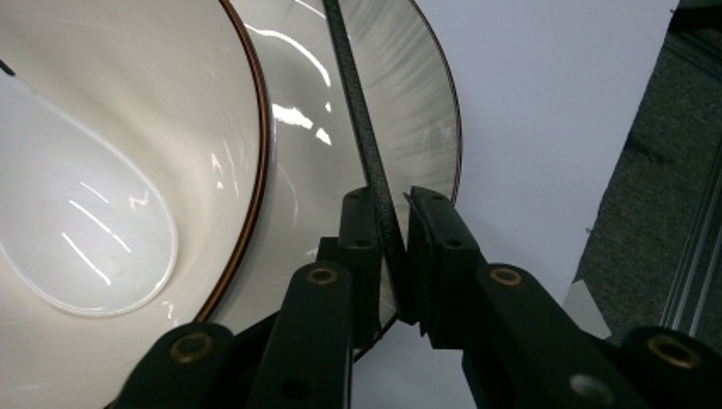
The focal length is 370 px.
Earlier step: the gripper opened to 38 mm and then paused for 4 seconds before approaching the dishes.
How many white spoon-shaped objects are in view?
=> One
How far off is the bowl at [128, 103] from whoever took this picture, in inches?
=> 4.7
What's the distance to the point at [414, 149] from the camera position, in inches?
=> 5.5
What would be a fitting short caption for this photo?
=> Robot gripper over brown-rimmed dishes
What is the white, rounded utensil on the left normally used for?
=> It is normally used for scooping up and eating or serving food.
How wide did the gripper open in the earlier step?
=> 38 mm
